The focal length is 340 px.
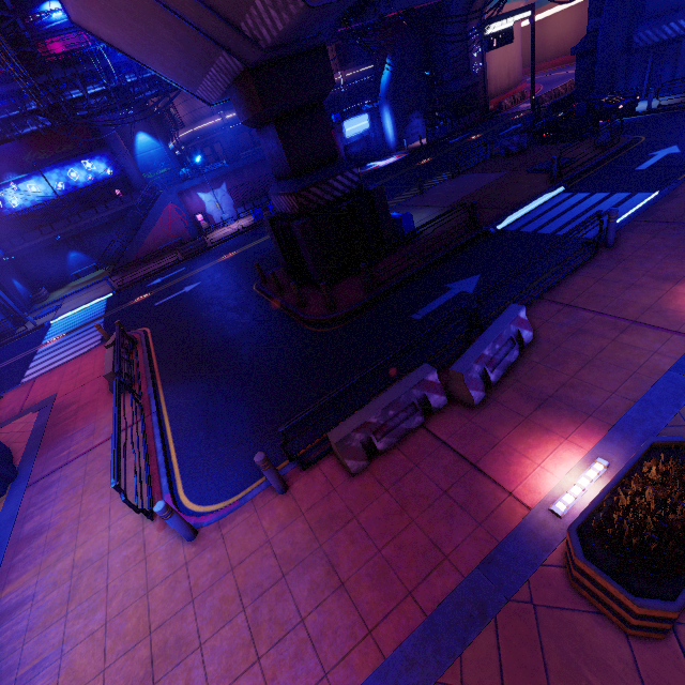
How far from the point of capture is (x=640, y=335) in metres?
7.02

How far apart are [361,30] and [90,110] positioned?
23130 mm

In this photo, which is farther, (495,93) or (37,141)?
(495,93)

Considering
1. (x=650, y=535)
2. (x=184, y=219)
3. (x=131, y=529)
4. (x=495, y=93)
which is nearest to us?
(x=650, y=535)

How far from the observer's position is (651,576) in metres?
3.47

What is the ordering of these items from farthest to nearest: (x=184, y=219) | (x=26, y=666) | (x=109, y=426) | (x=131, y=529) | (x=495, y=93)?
(x=495, y=93)
(x=184, y=219)
(x=109, y=426)
(x=131, y=529)
(x=26, y=666)

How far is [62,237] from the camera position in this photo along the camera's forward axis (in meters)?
32.7

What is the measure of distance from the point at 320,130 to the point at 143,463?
40.9 ft

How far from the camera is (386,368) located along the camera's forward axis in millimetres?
8953

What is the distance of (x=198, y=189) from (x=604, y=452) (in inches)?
1394

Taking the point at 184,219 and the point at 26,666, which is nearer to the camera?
the point at 26,666

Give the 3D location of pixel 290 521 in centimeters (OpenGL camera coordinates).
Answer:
(-92, -319, -609)

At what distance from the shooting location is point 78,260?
3394cm

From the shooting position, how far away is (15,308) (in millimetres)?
26641

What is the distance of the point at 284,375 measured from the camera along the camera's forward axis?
10.2 m

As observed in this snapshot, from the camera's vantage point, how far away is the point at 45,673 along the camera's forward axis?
5305mm

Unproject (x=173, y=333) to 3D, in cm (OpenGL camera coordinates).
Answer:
(-766, 41, -1555)

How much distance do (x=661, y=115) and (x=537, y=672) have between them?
90.7ft

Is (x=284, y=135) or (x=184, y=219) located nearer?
(x=284, y=135)

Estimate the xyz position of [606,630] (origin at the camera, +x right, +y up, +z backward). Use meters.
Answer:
(2.95, -3.23, -3.83)

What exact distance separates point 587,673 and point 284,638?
11.8ft

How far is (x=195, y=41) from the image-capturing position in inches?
404

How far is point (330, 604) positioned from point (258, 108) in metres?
13.5
